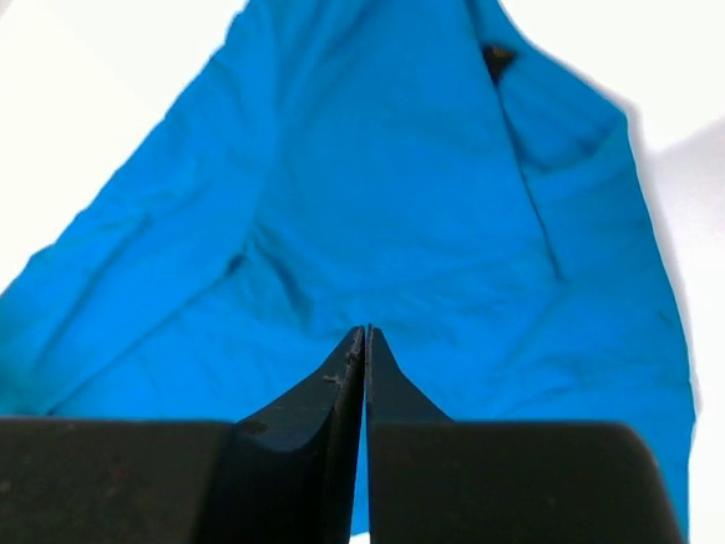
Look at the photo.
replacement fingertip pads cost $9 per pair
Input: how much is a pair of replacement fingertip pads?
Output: A pair costs $9.
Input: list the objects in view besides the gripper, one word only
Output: Cloth
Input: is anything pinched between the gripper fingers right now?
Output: No, the fingers don't appear to be holding anything.
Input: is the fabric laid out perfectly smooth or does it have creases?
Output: It has creases and folds in it.
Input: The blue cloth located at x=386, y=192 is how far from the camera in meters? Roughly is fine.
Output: Approx. 0.28 m
